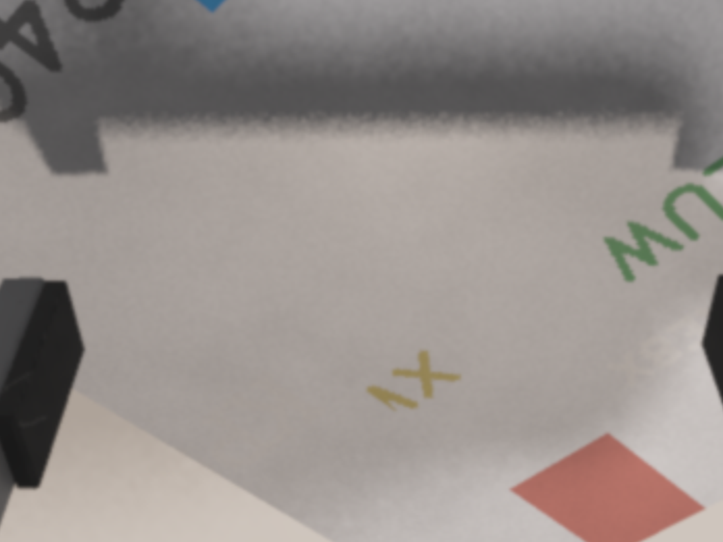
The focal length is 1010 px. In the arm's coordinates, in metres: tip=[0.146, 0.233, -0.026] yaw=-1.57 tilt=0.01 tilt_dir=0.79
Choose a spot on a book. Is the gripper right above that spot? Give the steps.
Book: at (410, 121)
Spot straight below the gripper: (391, 194)
Error right in the picture ≈ 0.003 m
Error up in the picture ≈ 0.011 m
Picture right, in the arm's axes = (cos(yaw), sin(yaw)) = (cos(-1.57), sin(-1.57)) = (0.001, -1.000)
Picture up, in the arm's axes = (-sin(yaw), cos(yaw)) = (1.000, 0.001)
Move = error right × picture right + error up × picture up = 0.003 × (0.001, -1.000) + 0.011 × (1.000, 0.001) = (0.011, -0.003) m
New position = tip + move = (0.146, 0.233) + (0.011, -0.003) = (0.157, 0.230) m
Length of the move = √(0.011² + (-0.003)²) = 0.011 m
Lined up (within 0.02 m)? 0.011 < 0.02, so yes
